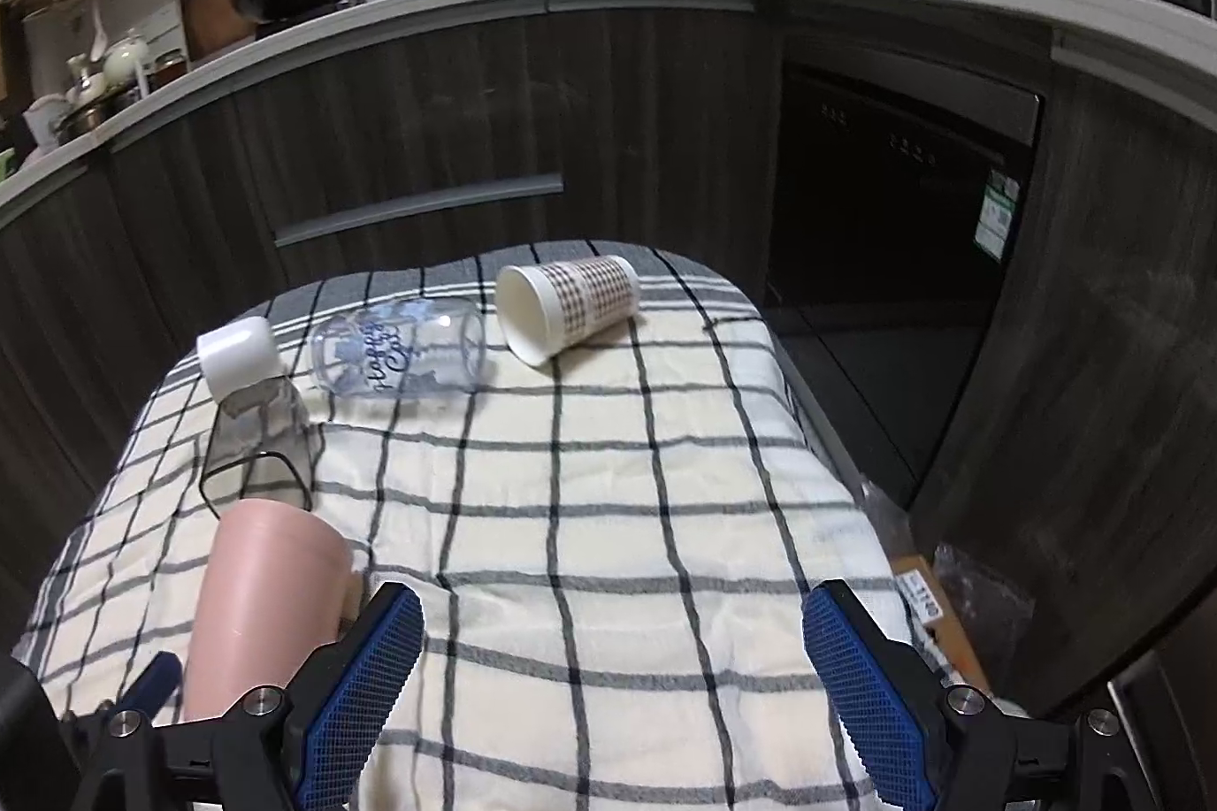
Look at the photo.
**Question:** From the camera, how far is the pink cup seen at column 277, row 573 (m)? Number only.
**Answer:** 0.200

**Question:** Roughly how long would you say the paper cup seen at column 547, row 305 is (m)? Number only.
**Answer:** 0.108

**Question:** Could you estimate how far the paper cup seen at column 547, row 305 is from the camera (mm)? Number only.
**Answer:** 354

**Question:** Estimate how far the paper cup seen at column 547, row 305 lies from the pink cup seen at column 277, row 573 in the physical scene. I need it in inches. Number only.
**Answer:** 9.3

